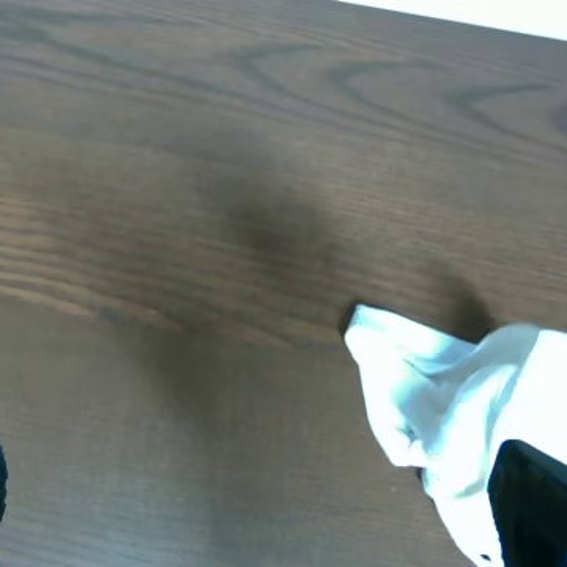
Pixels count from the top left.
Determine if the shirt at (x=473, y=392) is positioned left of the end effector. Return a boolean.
False
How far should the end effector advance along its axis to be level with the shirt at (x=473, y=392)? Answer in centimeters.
14.0 cm.
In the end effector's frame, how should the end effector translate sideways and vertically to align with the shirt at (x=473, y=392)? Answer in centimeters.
11.9 cm right, then 9.3 cm down.
